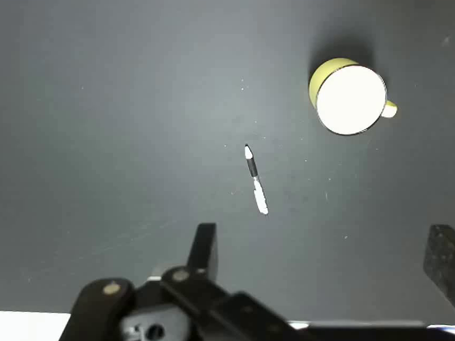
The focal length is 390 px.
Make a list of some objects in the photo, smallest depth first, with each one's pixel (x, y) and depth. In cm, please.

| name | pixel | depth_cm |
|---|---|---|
| yellow mug | [348, 97] | 51.7 |
| black and white pen | [259, 193] | 67.8 |

